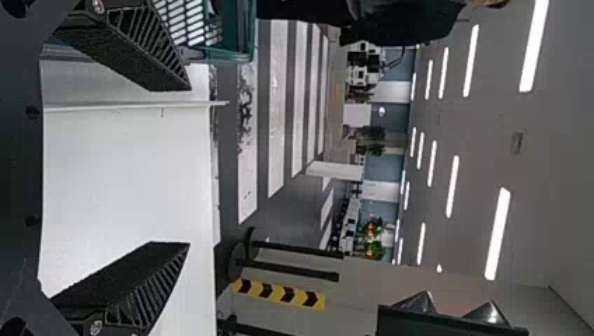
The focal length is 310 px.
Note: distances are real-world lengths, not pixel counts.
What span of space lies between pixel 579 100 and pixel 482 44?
3.048 metres

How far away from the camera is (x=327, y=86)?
20.849ft

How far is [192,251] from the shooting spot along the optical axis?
1.926 feet

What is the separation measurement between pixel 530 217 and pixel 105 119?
3.822 meters

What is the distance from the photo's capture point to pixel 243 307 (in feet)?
8.435

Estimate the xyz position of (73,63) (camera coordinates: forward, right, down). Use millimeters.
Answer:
(344, -256, -118)

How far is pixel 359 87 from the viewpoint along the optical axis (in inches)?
385.10

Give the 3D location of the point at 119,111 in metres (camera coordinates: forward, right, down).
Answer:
(0.396, -0.233, -0.073)

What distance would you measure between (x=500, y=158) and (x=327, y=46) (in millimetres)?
3667

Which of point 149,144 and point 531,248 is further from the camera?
point 531,248

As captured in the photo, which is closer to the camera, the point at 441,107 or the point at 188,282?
the point at 188,282

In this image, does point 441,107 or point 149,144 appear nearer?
point 149,144

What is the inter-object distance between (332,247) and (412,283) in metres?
6.629

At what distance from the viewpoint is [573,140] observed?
8.341 ft

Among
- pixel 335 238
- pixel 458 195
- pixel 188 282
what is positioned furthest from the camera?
pixel 335 238

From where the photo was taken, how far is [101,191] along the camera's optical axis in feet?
1.247

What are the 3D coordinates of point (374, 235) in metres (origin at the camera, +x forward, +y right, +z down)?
(10.669, 2.725, 2.441)

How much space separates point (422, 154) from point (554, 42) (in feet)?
23.259

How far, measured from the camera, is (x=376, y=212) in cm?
1388.0

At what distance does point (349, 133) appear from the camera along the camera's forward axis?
31.946 ft

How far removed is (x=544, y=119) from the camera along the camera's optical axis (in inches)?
118.66

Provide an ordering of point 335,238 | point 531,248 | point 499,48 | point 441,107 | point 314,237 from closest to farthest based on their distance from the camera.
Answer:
point 531,248 → point 499,48 → point 314,237 → point 441,107 → point 335,238

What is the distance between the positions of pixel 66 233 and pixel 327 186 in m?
7.298
